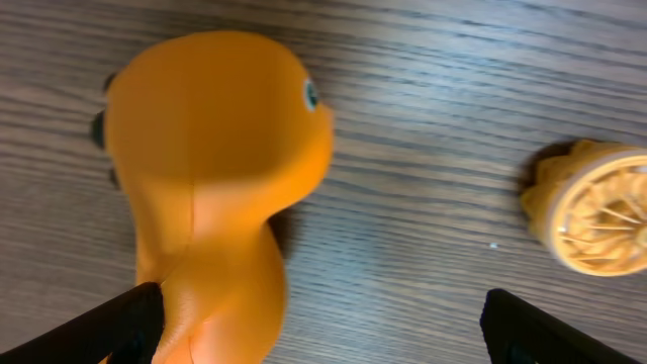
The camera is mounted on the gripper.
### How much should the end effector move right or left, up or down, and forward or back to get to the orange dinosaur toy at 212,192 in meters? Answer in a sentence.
In the end effector's own frame, reaching the orange dinosaur toy at 212,192 takes a move of 0.031 m left, 0.028 m up and 0.013 m forward.

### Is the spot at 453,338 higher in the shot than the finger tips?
No.

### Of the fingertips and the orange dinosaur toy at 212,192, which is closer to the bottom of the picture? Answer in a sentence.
The fingertips are closer to the bottom edge than the orange dinosaur toy at 212,192.

